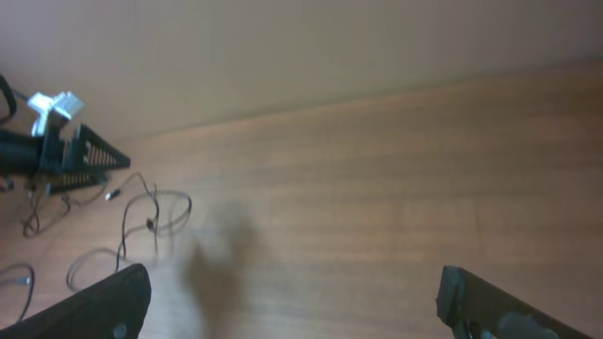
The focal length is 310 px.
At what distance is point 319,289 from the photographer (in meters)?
0.41

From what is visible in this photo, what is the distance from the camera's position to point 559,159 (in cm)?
43.0

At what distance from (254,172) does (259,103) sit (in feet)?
0.68

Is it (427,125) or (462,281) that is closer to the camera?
(462,281)

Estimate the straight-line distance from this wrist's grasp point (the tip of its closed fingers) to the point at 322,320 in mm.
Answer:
329

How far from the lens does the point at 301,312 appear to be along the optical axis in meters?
0.40

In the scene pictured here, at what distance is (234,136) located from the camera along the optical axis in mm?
730

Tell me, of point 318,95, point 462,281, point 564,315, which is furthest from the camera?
point 318,95

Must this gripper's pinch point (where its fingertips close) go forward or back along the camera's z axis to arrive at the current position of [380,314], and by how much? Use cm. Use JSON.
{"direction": "forward", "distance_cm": 27.2}

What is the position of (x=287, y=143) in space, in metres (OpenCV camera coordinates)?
(-0.023, -0.053, 0.649)

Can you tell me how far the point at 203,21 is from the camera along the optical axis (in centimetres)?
61.0

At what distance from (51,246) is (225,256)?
0.46m

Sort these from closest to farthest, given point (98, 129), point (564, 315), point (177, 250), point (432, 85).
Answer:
point (564, 315) → point (177, 250) → point (432, 85) → point (98, 129)

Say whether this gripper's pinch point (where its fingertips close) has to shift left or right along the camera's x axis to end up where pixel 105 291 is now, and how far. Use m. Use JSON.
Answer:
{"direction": "left", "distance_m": 0.046}

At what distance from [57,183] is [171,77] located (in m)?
0.39

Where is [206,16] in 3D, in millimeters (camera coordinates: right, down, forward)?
(-182, -303, 603)

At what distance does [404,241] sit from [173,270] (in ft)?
1.23

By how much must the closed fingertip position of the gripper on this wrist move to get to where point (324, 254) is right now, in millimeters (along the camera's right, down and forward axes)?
(38, 90, 350)

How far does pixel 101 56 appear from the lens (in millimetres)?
708

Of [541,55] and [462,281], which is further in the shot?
[541,55]

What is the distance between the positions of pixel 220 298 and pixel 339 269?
0.18 m

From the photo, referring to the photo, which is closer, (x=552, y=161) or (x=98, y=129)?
(x=552, y=161)

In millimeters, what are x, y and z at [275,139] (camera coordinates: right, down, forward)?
(-50, -63, 670)

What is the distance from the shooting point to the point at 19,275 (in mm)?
629

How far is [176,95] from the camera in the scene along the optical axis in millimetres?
762

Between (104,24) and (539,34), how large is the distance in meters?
0.85

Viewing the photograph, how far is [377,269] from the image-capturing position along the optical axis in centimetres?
40.5
